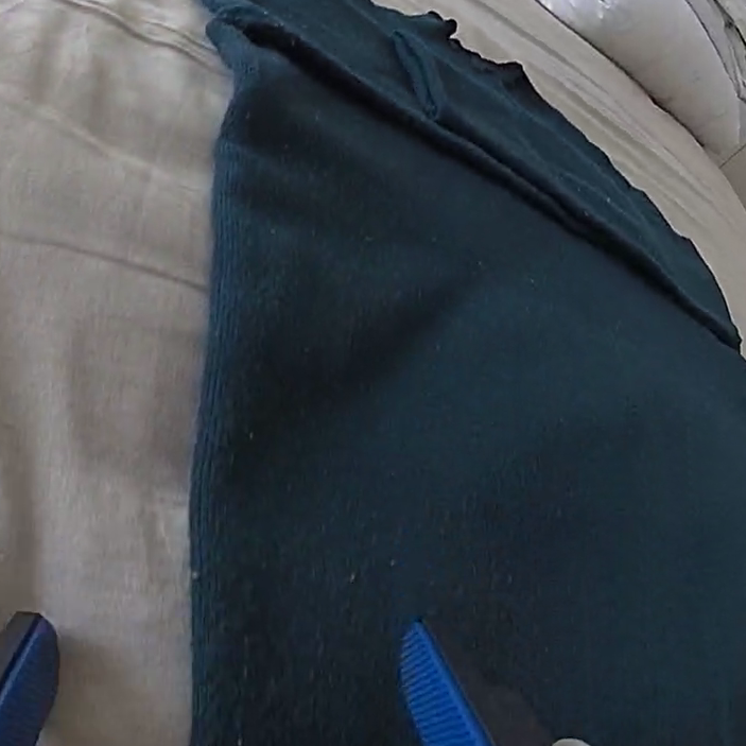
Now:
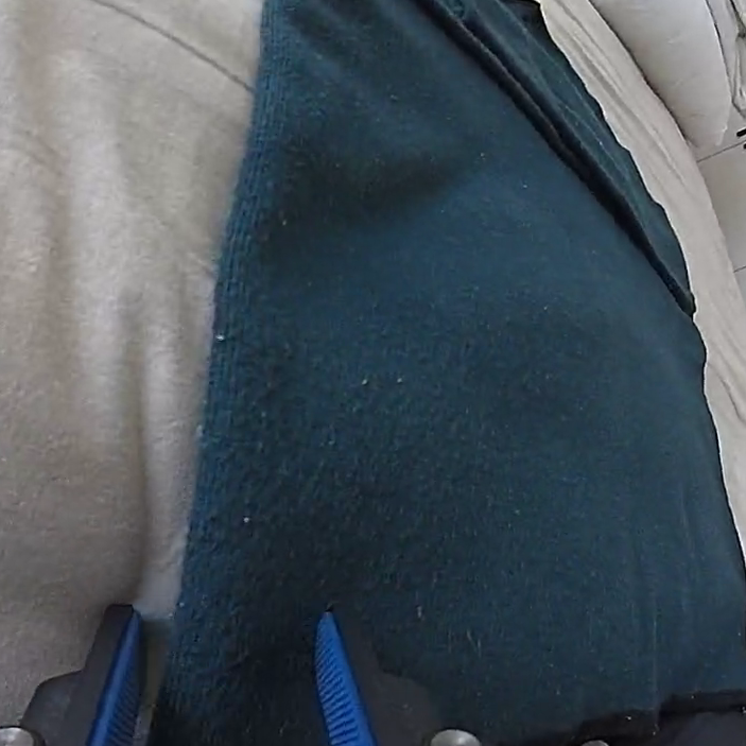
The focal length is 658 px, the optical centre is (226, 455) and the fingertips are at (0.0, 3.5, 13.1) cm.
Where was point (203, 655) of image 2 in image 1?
out of view
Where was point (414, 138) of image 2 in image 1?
[395, 279]
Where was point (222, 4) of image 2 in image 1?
[166, 202]
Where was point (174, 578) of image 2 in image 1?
out of view
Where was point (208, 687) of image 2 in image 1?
out of view
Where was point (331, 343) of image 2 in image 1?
[314, 547]
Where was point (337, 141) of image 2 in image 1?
[303, 322]
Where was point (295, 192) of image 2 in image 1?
[260, 398]
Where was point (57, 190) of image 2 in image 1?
[18, 467]
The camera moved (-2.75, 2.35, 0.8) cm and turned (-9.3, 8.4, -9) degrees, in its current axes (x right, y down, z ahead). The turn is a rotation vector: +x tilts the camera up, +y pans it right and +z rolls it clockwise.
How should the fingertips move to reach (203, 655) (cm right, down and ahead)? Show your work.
In image 1: out of view, so can't triangulate
Depth by eye ≈ 11.5 cm
Right of the camera = (x - centre x) × depth / focal length = (203 - 226) × 11.5 / 658 = -0.4 cm
Down from the camera = (y - centre y) × depth / focal length = (655 - 455) × 11.5 / 658 = 3.5 cm
Offset = (right, down, depth) - fingertips = (-0.4, 3.5, 11.5) - (0.0, 3.5, 13.1) = (-0.4, 0.0, -1.6) cm
Between the fingers? yes
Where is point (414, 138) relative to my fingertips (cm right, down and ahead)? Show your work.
In image 1: (395, 279)
Lens distortion: too large to triangulate
Depth by eye ≈ 20.1 cm
Right of the camera ≈ 6.5 cm
Down from the camera ≈ -10.9 cm
Offset = (right, down, depth) - fingertips = (6.5, -10.9, 20.1) - (0.0, 3.5, 13.1) = (6.5, -14.4, 7.0) cm
Between the fingers? no
